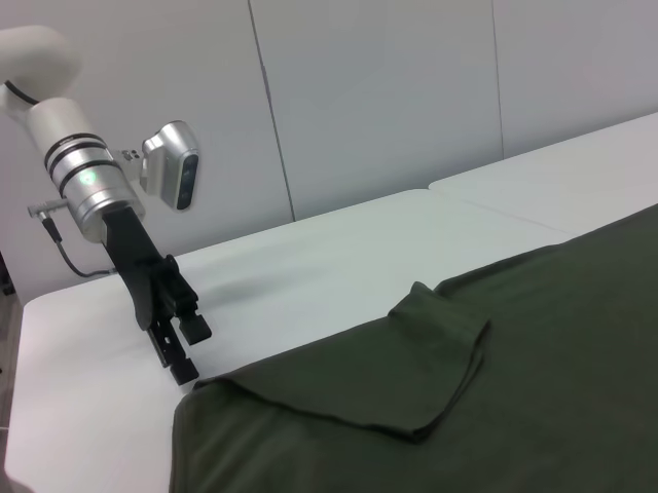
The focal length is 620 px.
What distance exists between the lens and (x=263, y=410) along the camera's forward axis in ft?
1.540

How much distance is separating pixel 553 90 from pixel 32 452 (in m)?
0.971

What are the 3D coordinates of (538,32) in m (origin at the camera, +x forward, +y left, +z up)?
(1.055, -0.341, 0.363)

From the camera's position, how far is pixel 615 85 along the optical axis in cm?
113.9

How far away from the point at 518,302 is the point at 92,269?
615 mm

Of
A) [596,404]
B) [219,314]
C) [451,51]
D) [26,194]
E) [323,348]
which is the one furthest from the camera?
[451,51]

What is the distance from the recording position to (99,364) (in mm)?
615

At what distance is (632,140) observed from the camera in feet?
3.365

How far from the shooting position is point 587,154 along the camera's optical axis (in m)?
0.997

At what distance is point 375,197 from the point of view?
3.372 feet

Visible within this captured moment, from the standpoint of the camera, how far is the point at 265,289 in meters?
0.718

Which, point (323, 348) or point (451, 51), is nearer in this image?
point (323, 348)

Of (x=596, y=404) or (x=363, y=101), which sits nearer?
(x=596, y=404)

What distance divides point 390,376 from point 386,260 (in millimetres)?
262

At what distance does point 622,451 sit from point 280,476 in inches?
8.14

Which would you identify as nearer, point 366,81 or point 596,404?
point 596,404

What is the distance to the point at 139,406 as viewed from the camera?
1.730ft

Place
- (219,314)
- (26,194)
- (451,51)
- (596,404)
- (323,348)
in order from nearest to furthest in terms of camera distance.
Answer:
(596,404)
(323,348)
(219,314)
(26,194)
(451,51)

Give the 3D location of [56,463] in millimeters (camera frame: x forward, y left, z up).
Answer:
(469, 208, -161)

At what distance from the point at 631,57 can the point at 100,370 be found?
3.389 ft

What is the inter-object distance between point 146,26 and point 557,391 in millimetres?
702

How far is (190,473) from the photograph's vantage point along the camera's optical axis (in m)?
0.422

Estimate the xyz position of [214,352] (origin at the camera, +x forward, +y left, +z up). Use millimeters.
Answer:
(593, 114, -100)
